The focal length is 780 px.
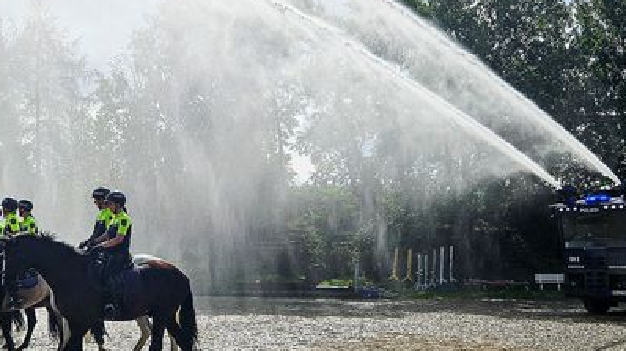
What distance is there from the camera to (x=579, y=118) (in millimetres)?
45925

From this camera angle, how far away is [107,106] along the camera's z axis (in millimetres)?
48026

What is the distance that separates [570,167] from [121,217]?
3482 centimetres

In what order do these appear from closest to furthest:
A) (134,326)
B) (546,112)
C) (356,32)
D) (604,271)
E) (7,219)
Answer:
(7,219), (134,326), (604,271), (356,32), (546,112)

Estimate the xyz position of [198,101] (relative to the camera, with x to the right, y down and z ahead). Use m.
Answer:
(-6.60, -4.27, 44.67)

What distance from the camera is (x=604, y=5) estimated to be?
4975 centimetres

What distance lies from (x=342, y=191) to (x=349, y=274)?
4988mm

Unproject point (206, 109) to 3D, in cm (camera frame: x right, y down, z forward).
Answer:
(-611, -379, 4450)

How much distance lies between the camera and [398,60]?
4133cm

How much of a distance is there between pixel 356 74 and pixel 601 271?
1830 cm

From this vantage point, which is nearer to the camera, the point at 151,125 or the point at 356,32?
the point at 356,32

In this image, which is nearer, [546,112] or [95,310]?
[95,310]

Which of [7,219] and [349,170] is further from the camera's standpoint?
[349,170]

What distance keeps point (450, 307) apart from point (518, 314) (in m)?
3.20

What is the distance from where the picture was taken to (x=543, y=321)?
992 inches

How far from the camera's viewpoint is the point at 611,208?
2646 cm

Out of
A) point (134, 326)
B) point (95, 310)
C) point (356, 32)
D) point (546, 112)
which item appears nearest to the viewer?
point (95, 310)

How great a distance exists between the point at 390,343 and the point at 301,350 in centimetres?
246

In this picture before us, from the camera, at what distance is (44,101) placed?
168 feet

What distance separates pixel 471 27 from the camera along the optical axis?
149 feet

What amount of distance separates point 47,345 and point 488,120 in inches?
1105

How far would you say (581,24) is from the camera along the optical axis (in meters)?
50.4

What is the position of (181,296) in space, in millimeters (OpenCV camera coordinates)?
(-2212, 2032, 13103)
